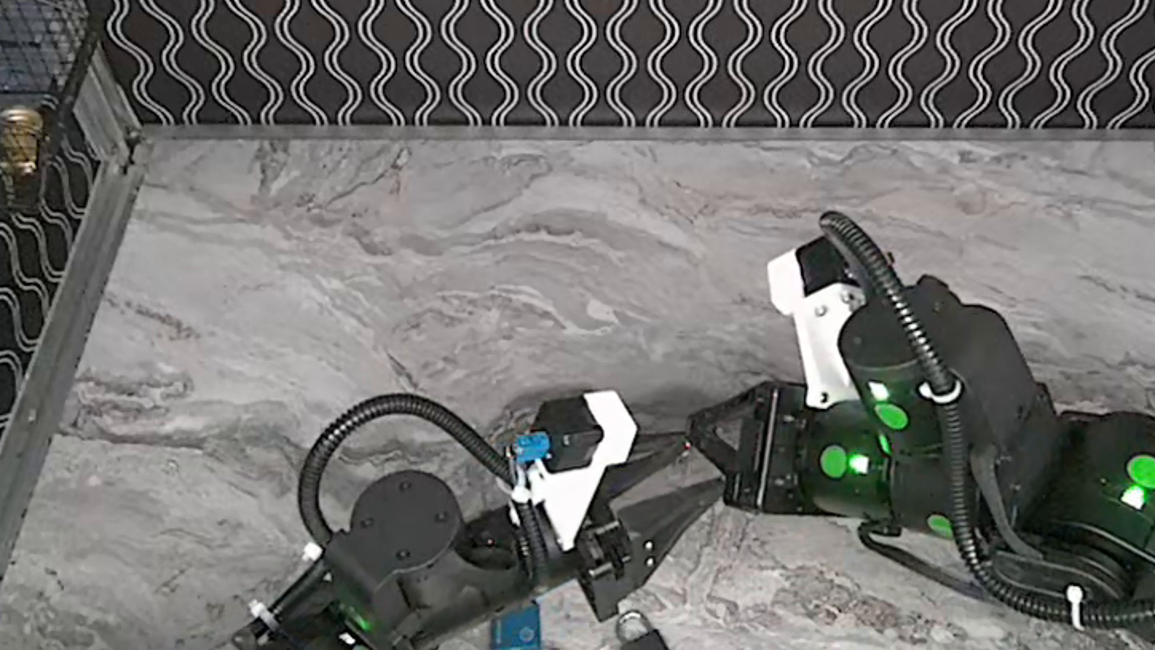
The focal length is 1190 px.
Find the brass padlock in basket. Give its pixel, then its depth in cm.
(19, 122), 82.4 cm
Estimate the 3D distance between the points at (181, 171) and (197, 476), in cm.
35.8
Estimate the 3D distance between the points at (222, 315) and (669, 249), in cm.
41.4
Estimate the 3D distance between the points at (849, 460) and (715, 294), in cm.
53.0
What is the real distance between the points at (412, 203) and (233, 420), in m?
0.278
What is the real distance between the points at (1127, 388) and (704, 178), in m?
0.433
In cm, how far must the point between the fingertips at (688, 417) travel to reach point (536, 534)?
10.9
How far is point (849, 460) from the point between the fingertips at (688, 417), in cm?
13.5
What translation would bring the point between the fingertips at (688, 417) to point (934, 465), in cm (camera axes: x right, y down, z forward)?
9.6, -0.2, -17.6
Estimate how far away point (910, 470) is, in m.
0.524
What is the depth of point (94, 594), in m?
0.923
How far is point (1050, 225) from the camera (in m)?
1.157
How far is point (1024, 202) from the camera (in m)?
1.173
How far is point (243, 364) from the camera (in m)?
1.049
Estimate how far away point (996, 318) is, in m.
0.495
